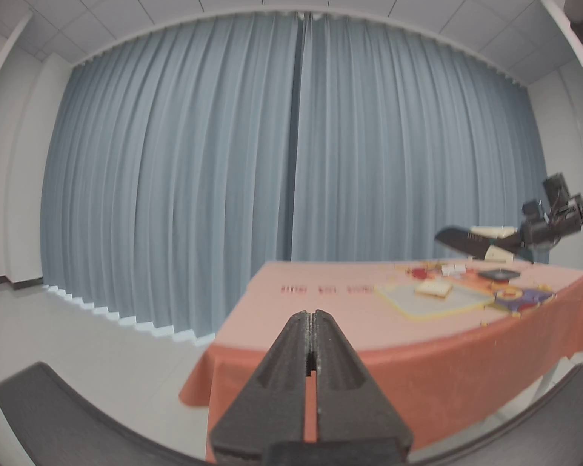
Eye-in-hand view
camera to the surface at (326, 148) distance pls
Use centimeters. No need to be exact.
123
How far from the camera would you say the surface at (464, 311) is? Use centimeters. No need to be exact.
29
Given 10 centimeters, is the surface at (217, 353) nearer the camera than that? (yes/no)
No.
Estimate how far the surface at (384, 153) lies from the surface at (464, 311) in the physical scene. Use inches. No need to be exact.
48
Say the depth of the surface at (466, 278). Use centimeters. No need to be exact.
49
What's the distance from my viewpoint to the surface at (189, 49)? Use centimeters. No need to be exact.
119
